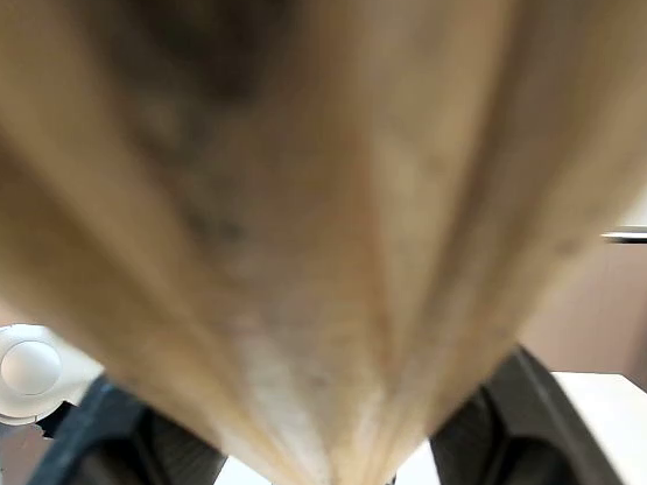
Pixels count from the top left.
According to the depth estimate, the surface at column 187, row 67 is 2.0 inches from the camera.
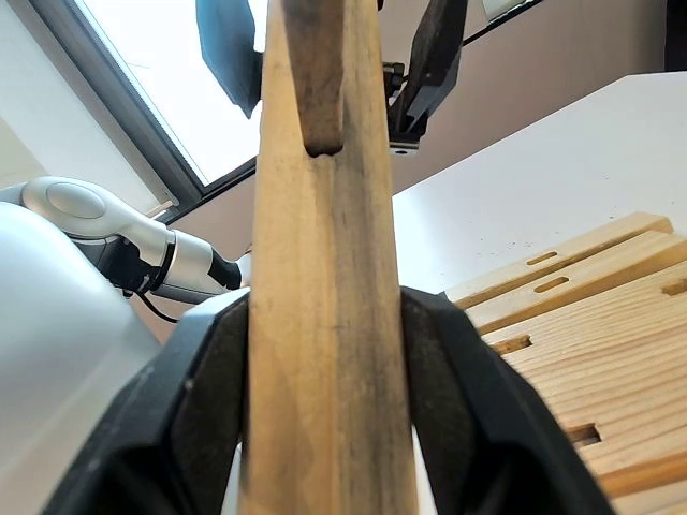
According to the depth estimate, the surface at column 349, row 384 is 3.0 inches from the camera.
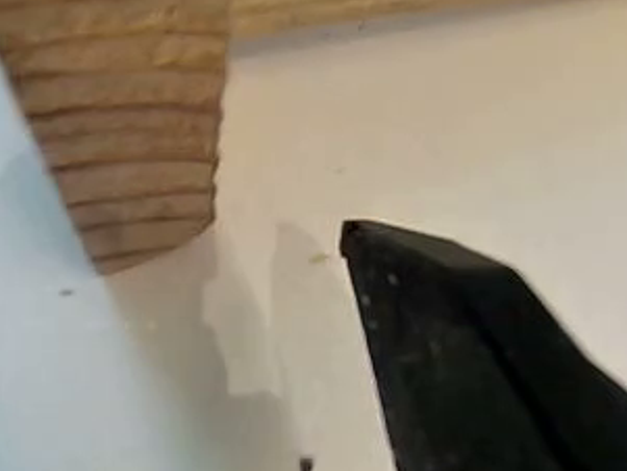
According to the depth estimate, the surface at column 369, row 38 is 5.7 inches from the camera.
